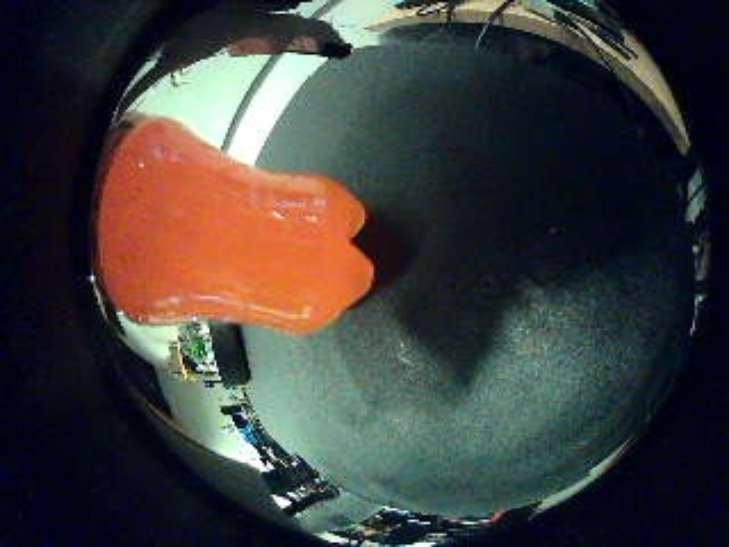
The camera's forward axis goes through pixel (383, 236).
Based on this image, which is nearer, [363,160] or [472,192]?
[472,192]

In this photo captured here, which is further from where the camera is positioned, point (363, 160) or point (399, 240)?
point (363, 160)

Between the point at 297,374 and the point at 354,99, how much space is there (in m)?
0.26

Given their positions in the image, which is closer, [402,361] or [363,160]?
[402,361]

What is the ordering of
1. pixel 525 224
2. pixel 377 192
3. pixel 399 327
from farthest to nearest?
pixel 377 192
pixel 399 327
pixel 525 224

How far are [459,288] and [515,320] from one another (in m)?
0.02

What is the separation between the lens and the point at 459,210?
0.215 feet

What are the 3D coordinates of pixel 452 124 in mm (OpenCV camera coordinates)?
(27, -53, 73)

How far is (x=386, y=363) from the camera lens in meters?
0.07

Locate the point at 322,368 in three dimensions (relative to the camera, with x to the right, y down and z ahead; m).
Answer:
(-0.051, 0.094, 0.096)

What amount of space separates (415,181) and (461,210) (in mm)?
27

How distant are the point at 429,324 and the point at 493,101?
104 mm

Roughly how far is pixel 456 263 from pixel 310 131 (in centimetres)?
22.1

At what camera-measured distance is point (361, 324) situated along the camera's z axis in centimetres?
8.4

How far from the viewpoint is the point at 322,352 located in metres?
0.10

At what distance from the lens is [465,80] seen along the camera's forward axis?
0.237 feet

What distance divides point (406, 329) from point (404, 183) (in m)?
0.07

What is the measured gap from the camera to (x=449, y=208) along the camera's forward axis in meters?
0.07

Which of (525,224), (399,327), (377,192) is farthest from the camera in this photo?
(377,192)

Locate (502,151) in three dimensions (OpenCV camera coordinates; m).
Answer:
(0.042, -0.033, 0.058)

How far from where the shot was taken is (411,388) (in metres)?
0.06

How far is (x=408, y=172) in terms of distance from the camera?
0.08 m

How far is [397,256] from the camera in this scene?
7.9 cm
